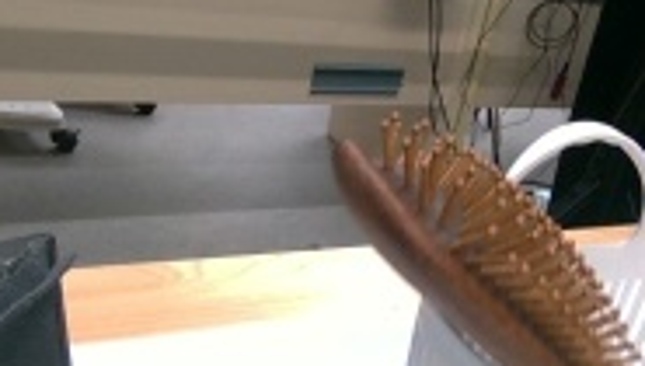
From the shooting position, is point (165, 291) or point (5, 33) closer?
point (165, 291)

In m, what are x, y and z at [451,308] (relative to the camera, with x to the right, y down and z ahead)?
(0.037, 0.036, 0.213)

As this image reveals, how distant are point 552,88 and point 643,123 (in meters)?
0.384

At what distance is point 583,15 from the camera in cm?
171.5

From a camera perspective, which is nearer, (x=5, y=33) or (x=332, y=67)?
(x=5, y=33)

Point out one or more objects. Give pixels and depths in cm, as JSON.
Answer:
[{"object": "bristles", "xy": [507, 259], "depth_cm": 21.3}]

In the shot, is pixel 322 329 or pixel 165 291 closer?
pixel 322 329

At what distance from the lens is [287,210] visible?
1.805 m

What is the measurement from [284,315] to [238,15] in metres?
1.070

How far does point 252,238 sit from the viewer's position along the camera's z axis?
1.675 metres

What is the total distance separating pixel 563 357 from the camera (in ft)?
0.749

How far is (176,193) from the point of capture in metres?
1.793

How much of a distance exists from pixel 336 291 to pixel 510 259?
0.264 m

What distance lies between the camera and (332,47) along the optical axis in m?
1.539

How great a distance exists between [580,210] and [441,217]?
146.6 centimetres

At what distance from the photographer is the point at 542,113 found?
77.41 inches

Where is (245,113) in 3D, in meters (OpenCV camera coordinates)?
(-0.228, -0.206, 2.287)

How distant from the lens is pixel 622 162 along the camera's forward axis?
1.486 meters
